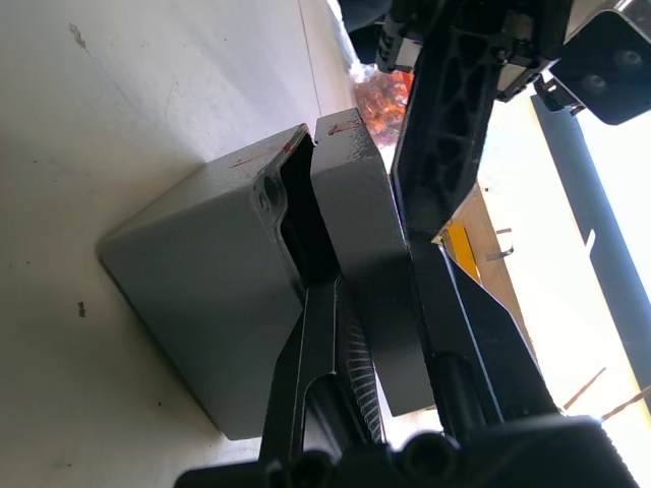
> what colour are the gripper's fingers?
the gripper's fingers are black.
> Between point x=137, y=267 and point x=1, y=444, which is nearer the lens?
Point x=1, y=444
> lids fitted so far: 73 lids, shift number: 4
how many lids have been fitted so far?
73 lids
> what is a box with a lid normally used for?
it's normally used for storing things and keeping them covered.
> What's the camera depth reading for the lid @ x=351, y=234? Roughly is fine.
83 mm
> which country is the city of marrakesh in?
marrakesh is in morocco.
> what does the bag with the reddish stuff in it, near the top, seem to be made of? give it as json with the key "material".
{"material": "clear plastic"}
